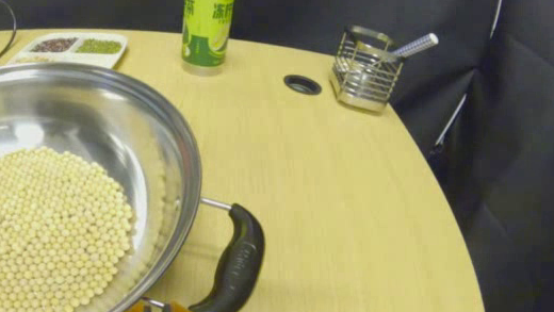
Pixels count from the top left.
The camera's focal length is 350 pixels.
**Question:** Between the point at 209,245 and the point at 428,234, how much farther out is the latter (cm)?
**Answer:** 7.6

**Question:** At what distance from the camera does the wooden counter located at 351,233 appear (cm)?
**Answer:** 29.1

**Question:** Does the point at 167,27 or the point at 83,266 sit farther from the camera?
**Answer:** point at 167,27

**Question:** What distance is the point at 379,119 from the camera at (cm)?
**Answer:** 47.7

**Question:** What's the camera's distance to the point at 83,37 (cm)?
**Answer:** 46.1

